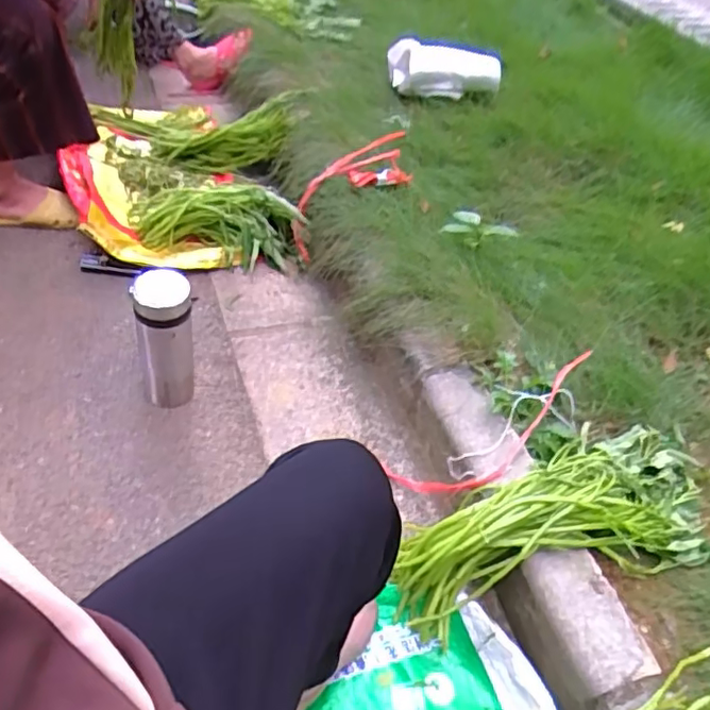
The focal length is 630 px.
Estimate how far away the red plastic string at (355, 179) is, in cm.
140.3
